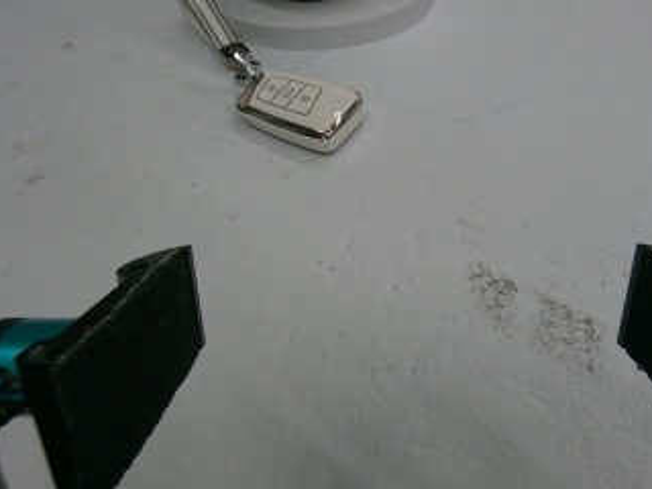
1. Is the distance from the camera to the surface at [453, 443] smaller than the distance from the camera to the surface at [43, 302]?
yes
2. What's the 3D distance the surface at [453, 443] to the surface at [646, 402]? (in meters) Round it. Tell me briefly.
Straight line: 0.06m.
3. depth of the surface at [524, 359]
(in meters) Round it. Tell me briefly.
Maybe 0.14m.
4. Check whether the distance from the camera to the surface at [646, 402] is below 0.2m.
yes
